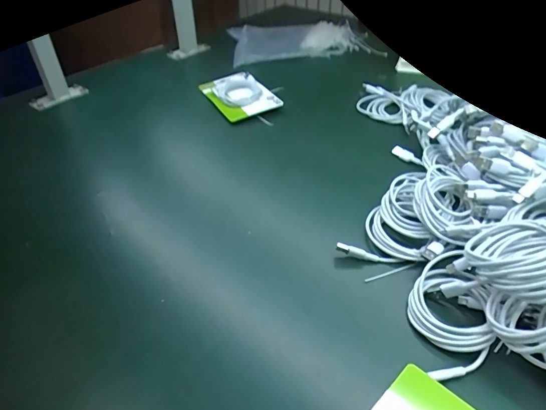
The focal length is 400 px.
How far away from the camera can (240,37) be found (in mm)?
862

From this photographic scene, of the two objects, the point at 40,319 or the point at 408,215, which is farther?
the point at 40,319

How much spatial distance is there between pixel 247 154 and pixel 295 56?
31.3 centimetres

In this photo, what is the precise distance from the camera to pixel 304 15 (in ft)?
3.093

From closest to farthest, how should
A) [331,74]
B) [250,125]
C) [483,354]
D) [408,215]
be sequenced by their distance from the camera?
[483,354]
[408,215]
[250,125]
[331,74]

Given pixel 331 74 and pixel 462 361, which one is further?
pixel 331 74

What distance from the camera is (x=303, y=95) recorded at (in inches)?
27.49

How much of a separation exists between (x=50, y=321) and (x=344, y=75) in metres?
0.644

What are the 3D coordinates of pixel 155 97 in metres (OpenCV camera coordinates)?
(-0.248, -0.226, 0.837)

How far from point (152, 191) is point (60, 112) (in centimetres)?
17.8

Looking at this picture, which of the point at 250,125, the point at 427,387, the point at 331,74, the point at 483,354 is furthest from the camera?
the point at 331,74

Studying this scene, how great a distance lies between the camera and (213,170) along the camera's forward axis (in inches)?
24.05

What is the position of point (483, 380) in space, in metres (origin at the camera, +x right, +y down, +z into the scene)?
(0.180, 0.151, 0.340)

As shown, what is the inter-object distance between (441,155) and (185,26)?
0.562m

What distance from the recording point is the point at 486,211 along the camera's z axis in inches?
16.49

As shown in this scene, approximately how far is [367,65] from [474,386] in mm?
634

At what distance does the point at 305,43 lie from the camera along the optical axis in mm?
870

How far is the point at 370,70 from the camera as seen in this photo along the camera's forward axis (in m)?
0.784

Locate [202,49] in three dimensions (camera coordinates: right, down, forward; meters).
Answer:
(-0.155, -0.340, 0.871)

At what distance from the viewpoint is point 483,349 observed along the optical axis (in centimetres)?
33.5

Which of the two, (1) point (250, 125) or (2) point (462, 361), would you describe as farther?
(1) point (250, 125)

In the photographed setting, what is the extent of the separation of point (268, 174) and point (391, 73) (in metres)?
0.365

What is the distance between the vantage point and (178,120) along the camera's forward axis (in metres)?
0.673
